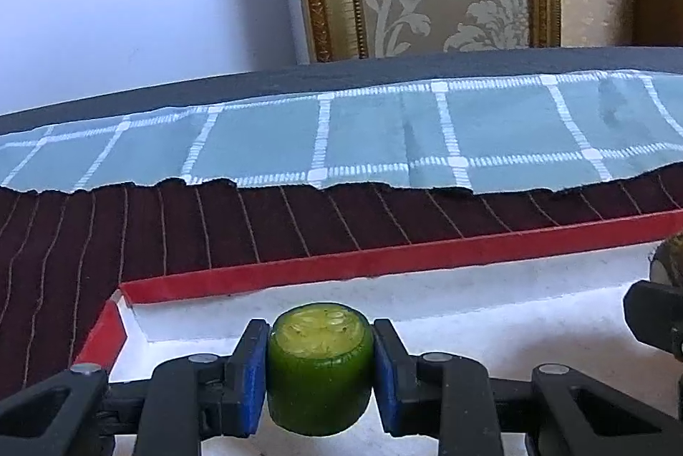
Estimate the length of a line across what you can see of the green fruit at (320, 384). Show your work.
Actual size ≈ 3.8 cm
Endpoints: (320, 302), (320, 437)
Apparent size = 437 − 302 = 135 px
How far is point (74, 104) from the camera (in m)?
0.54
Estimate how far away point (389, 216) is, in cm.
28.3
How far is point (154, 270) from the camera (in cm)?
27.0
